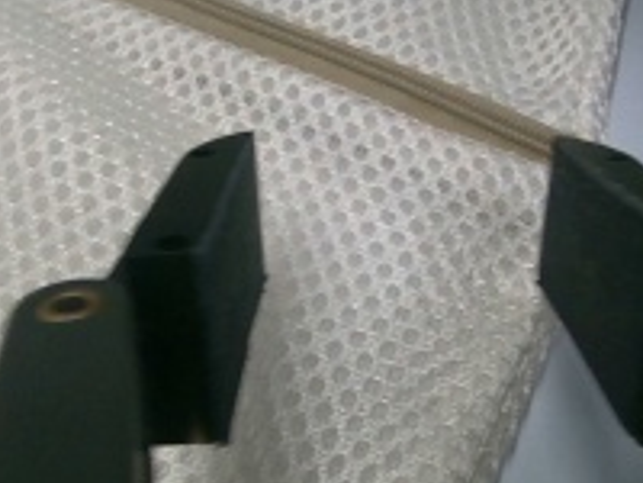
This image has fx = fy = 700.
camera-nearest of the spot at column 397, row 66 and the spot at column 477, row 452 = The spot at column 477, row 452
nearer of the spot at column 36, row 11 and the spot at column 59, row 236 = The spot at column 59, row 236
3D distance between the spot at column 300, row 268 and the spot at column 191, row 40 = 5 cm
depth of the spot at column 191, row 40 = 13 cm
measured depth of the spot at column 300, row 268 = 12 cm
